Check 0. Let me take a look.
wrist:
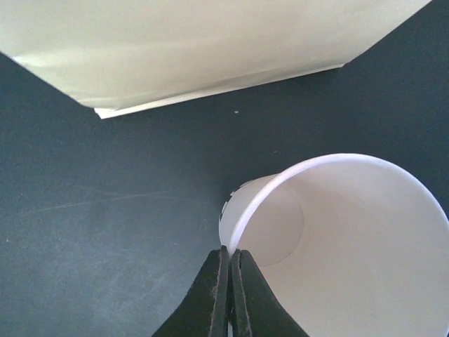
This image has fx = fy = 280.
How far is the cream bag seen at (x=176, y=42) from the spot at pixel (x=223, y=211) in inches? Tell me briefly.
Just about 4.9 inches.
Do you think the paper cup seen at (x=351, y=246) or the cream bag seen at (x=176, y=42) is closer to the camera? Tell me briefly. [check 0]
Going with the cream bag.
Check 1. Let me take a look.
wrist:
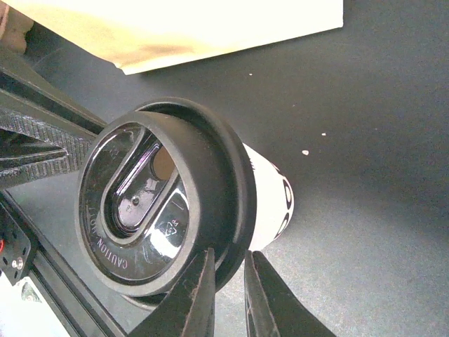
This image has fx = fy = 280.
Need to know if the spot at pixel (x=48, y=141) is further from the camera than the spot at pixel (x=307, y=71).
nope
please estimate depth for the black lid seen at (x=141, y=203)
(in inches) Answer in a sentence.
That's 4.7 inches.
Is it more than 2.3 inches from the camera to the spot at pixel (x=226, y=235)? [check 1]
yep
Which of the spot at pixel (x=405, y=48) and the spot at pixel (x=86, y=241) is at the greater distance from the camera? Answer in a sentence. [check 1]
My answer is the spot at pixel (x=405, y=48).
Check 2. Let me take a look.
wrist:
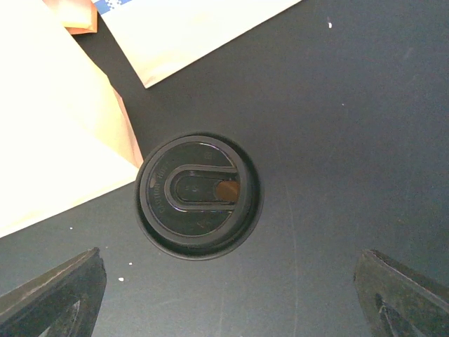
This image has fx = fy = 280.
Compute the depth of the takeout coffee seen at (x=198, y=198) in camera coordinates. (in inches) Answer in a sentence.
It's about 6.9 inches away.
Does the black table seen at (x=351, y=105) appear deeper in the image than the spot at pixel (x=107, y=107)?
yep
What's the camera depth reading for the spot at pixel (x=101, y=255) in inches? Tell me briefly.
Depth: 11.3 inches.
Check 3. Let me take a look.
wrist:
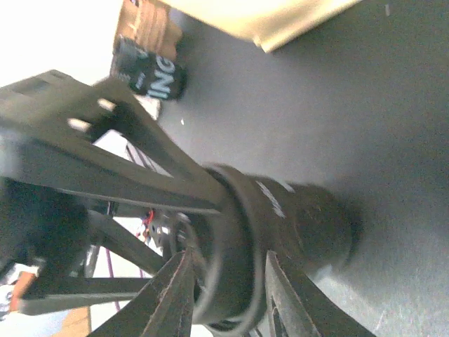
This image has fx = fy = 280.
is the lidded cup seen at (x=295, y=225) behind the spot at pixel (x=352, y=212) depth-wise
nope
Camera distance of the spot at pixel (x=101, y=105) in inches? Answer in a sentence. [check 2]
It's 9.3 inches away.
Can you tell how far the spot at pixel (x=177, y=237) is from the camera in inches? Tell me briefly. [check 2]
Roughly 6.5 inches.
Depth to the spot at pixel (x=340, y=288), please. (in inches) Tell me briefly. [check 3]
Around 7.2 inches.
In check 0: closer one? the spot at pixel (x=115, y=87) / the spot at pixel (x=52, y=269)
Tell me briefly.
Should be the spot at pixel (x=115, y=87).
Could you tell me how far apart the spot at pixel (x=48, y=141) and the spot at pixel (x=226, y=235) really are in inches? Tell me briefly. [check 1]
3.4 inches or so.
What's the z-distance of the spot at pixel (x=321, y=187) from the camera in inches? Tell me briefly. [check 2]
About 11.4 inches from the camera.
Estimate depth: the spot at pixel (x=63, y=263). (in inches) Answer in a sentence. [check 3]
The spot at pixel (x=63, y=263) sits about 6.0 inches away.
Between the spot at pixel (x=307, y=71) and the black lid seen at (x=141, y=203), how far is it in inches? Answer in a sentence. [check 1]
My estimate is 6.0 inches.
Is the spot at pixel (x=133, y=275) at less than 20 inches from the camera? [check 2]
yep
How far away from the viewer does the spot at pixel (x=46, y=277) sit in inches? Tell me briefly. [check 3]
Around 5.6 inches.
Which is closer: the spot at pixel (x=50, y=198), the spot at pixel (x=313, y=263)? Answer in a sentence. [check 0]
The spot at pixel (x=313, y=263) sits closer.
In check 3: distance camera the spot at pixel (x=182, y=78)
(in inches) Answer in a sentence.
The camera is 18.2 inches from the spot at pixel (x=182, y=78).
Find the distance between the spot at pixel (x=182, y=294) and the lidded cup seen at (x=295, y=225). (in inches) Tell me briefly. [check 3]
Estimated: 2.8 inches.
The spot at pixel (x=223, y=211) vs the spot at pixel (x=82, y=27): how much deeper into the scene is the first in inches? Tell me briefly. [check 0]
About 4.4 inches.
